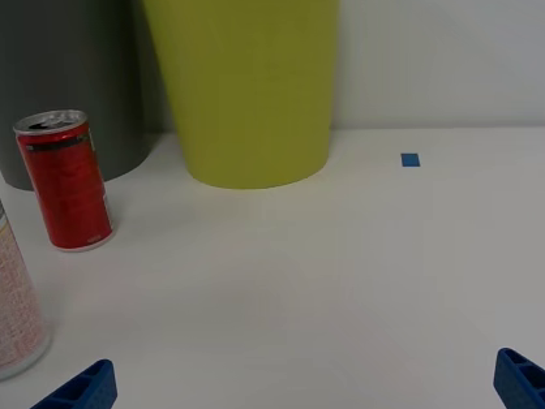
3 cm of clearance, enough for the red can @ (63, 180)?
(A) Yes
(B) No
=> B
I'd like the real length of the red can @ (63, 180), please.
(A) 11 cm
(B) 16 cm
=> A
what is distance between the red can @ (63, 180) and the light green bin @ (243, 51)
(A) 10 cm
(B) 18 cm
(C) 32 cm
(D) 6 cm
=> B
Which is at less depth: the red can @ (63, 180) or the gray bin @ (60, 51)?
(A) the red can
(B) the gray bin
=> A
